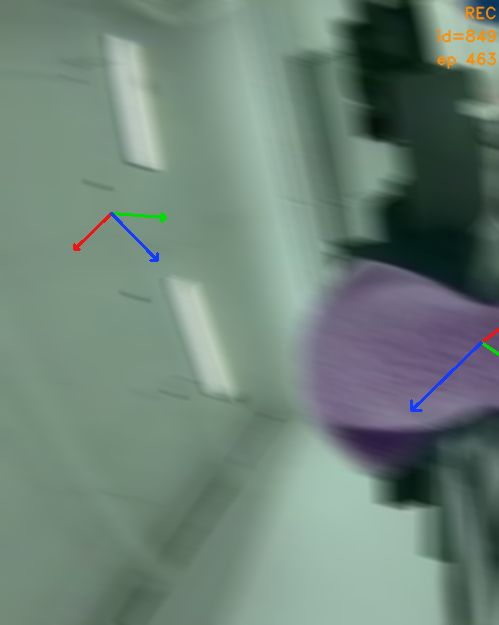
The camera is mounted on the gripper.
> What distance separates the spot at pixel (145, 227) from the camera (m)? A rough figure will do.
3.4 metres
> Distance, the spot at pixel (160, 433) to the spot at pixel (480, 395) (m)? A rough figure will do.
3.6 metres
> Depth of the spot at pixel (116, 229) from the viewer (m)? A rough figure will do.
3.1 metres
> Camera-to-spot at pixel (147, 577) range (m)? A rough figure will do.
2.6 metres
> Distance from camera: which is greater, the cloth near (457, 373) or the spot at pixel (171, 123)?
the spot at pixel (171, 123)
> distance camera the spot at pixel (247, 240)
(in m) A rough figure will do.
4.0 metres
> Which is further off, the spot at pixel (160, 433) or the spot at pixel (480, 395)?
the spot at pixel (160, 433)
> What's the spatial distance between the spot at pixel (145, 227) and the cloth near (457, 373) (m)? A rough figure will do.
3.6 metres
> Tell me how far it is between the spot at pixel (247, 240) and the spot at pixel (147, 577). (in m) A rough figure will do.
3.7 metres
